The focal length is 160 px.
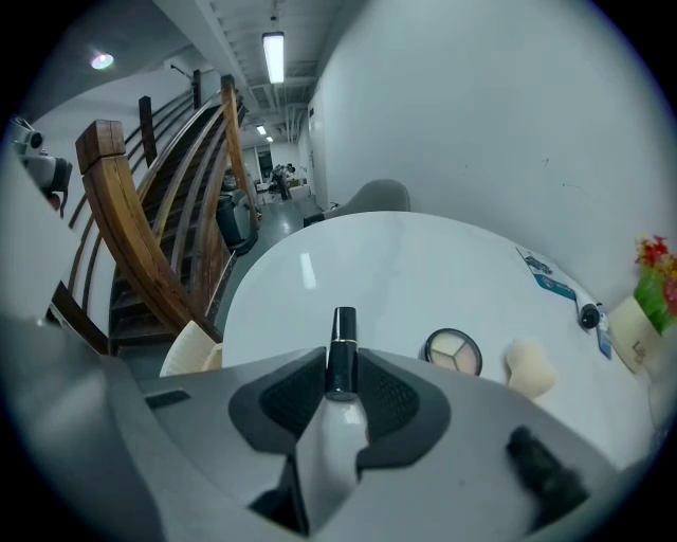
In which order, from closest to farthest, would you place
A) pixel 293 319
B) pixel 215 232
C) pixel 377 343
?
1. pixel 377 343
2. pixel 293 319
3. pixel 215 232

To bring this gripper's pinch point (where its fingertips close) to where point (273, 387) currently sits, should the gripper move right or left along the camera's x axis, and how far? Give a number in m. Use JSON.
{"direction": "left", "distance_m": 0.022}

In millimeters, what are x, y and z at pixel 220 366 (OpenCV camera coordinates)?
(-252, 198, 251)

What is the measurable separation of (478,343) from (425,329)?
2.27 inches

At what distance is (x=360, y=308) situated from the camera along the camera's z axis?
0.167 m

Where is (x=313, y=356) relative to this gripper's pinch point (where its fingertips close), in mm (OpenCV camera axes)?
(-12, 1, -14)

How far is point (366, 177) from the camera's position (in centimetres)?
105.7

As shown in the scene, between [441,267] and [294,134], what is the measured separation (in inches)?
189.47

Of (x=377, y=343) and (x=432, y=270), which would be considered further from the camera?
(x=432, y=270)

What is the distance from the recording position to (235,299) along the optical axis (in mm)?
181

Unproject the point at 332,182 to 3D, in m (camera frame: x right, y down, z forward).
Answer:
(-0.144, -1.173, 1.980)

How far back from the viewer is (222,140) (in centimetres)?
142.5

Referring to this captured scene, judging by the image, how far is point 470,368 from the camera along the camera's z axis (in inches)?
3.53

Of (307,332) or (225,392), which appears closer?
(225,392)

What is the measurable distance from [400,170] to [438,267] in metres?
0.704

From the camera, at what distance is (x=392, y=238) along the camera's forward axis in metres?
0.292

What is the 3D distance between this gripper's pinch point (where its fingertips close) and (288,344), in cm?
5.5

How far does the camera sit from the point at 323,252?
10.24 inches

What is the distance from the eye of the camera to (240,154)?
1737 millimetres

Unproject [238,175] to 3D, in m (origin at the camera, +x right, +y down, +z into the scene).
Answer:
(-1.512, -1.371, 1.863)

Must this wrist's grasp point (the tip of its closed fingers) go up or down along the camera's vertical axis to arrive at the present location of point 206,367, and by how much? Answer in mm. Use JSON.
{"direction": "down", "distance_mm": 131}

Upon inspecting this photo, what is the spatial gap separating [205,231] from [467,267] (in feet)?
5.493

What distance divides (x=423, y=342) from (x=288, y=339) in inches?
4.98

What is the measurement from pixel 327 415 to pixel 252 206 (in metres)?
2.514

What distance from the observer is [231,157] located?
1.681 meters

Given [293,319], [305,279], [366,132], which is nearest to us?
[293,319]

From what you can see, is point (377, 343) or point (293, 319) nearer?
point (377, 343)
